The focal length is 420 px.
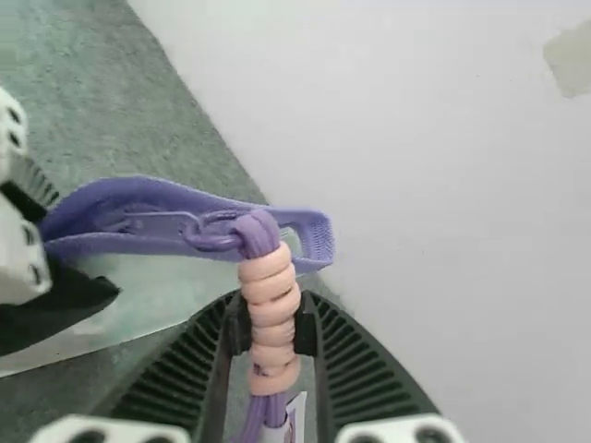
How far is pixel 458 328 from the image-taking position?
20.26 inches

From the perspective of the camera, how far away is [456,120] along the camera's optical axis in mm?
420

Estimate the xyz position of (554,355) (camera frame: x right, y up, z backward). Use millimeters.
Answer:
(285, -152, -474)

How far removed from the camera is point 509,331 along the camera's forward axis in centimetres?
48.7

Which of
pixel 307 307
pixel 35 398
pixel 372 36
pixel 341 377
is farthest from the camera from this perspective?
pixel 372 36

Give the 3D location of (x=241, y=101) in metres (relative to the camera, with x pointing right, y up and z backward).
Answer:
(-0.078, 0.151, -0.520)

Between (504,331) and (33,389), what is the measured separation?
466mm

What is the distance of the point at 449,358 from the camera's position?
0.540 meters

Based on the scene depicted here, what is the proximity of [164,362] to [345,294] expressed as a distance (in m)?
0.490

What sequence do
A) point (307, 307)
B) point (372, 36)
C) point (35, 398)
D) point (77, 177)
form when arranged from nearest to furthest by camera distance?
point (307, 307), point (35, 398), point (77, 177), point (372, 36)

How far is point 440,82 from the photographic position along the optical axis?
414mm

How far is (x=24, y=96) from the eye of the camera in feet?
1.200

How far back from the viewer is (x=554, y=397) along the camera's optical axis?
0.497 metres

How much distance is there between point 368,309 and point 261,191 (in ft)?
0.704

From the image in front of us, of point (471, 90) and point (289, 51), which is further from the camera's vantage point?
point (289, 51)

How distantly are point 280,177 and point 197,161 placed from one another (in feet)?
0.357

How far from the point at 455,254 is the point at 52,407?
1.327 feet

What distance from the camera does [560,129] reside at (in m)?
0.380

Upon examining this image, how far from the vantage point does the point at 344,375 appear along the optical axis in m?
0.090

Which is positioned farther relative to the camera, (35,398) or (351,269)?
(351,269)

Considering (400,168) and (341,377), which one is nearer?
(341,377)

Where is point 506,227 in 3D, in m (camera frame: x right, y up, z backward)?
(0.212, -0.006, -0.438)

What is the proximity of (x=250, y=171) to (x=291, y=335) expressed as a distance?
448 millimetres
